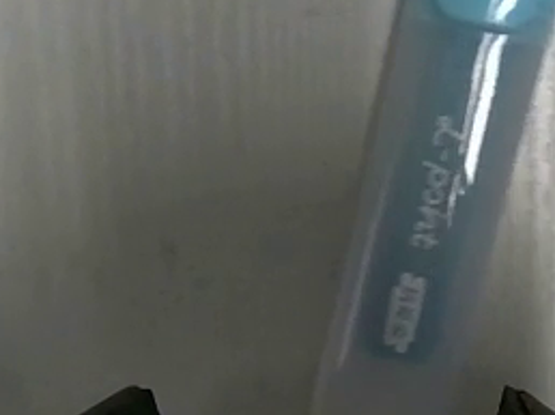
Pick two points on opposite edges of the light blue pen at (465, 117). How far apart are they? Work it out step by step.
Actual size: about 2.4 cm
Edges: (380, 94), (521, 132)
Size in pixels = sqrt((521 - 380)^2 + (132 - 94)^2) = 146 px
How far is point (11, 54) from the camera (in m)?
0.146
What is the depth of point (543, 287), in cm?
14.9
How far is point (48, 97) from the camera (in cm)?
14.7
